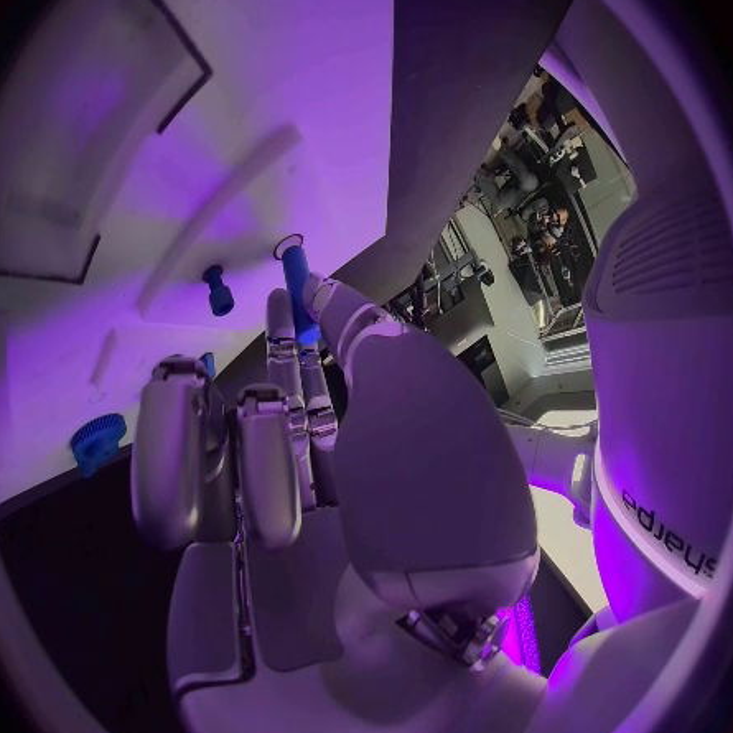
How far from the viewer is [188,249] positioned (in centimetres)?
7.7

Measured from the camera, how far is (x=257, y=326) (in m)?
0.214

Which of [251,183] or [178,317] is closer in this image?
[251,183]

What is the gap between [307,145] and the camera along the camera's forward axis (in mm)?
81

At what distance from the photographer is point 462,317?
1.432m

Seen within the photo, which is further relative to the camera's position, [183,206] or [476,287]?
[476,287]

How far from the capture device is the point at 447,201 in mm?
245

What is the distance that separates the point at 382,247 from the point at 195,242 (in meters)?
0.226

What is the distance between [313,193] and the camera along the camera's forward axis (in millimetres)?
110

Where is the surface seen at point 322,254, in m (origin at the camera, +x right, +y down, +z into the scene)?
(-0.037, -0.077, 0.179)

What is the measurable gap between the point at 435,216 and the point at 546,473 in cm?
40.7

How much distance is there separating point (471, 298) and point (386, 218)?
1433 mm

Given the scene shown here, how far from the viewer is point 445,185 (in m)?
0.204

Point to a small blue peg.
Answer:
(297,282)

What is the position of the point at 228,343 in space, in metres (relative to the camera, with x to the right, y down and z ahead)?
(-0.136, -0.019, 0.192)

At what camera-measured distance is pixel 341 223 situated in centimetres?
15.9

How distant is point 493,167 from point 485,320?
1.607 metres

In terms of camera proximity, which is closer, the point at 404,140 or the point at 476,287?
the point at 404,140
